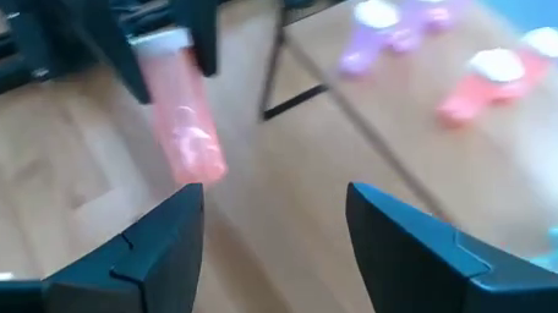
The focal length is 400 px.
Does nudging the pink bottle at (185, 133) toward the right edge of the picture mean closing in on the white cap at (496, 64) sideways?
(A) yes
(B) no
(A) yes
Pulled directly away from the camera, would the white cap at (496, 64) lead the way ahead of the pink bottle at (185, 133)?
(A) no
(B) yes
(B) yes
Assuming identical actual sizes, which would cover more pixels: the pink bottle at (185, 133) or the white cap at (496, 64)?
(A) the pink bottle
(B) the white cap
(A) the pink bottle
If the robot visits the pink bottle at (185, 133) first and then the white cap at (496, 64), which way does it travel between them, left or right?
(A) right
(B) left
(A) right
